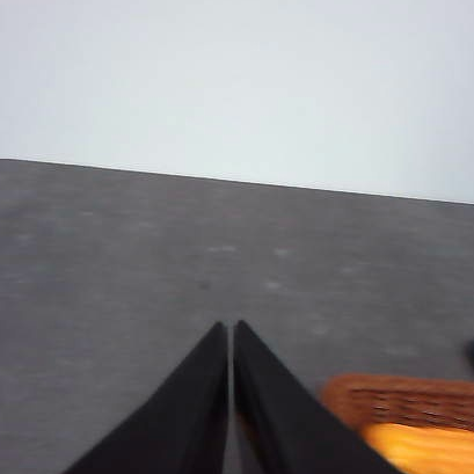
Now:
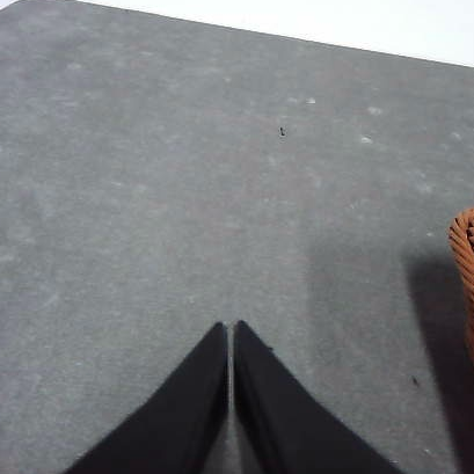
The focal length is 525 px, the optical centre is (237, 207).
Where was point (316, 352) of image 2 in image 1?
out of view
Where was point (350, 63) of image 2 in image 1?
[262, 201]
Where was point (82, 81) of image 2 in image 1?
[31, 254]
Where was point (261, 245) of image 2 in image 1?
hidden
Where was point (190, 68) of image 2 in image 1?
[125, 226]
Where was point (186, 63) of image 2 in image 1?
[120, 220]
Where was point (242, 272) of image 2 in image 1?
hidden
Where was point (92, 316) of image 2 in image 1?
out of view
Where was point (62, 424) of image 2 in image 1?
out of view
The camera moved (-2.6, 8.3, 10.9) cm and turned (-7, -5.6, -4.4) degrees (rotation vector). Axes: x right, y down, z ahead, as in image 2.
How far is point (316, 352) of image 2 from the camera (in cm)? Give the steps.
In image 1: out of view, so can't triangulate
Depth by eye: about 27.6 cm
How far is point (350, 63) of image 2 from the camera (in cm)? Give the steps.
In image 1: (262, 201)
Lens distortion: small
With the camera's turn undone = (262, 201) rotated by (7, 5.6, 4.4) degrees = (317, 140)
Parallax in y = 140 - 63 = 77 px
Pixels from centre = 140 - 207 = -67 px
Depth = (focal length * move down - pixels from centre * move ahead) / parallax = (525 * 8.3 - (-67) * 10.9) / 77 = (4357.5 - (-730.3)) / 77 = 5087.8 / 77 = 66.1 cm
